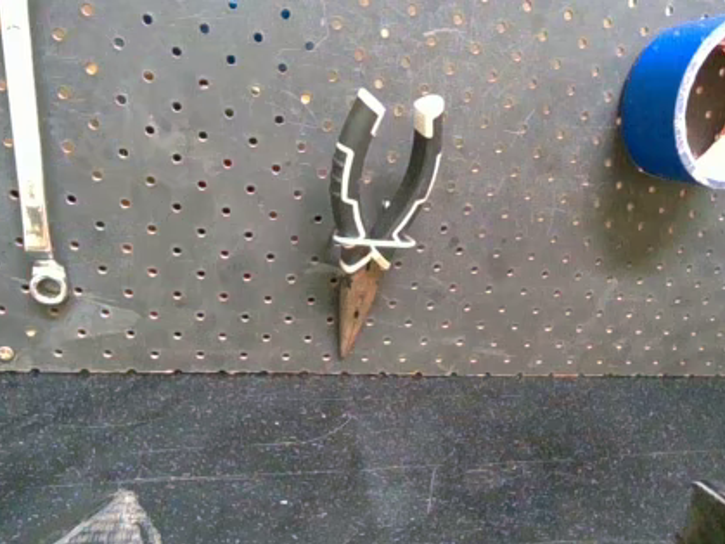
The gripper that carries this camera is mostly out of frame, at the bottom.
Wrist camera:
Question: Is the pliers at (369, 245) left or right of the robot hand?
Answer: left

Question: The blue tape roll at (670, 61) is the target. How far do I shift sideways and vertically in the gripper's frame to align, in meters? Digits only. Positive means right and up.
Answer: [0.133, 0.061]

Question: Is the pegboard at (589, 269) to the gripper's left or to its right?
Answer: right

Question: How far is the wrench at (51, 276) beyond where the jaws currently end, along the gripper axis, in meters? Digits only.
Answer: 0.194

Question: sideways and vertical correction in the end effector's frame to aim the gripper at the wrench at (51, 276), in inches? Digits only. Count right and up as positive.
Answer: [-7.9, -1.6]

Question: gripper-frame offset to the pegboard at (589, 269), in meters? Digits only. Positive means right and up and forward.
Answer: [0.113, -0.072, 0.297]

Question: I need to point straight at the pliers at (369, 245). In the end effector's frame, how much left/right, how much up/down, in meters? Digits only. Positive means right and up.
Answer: [-0.030, -0.029]

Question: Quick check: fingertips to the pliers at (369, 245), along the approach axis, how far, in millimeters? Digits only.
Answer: 218

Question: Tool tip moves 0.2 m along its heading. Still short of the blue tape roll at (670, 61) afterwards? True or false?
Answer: True

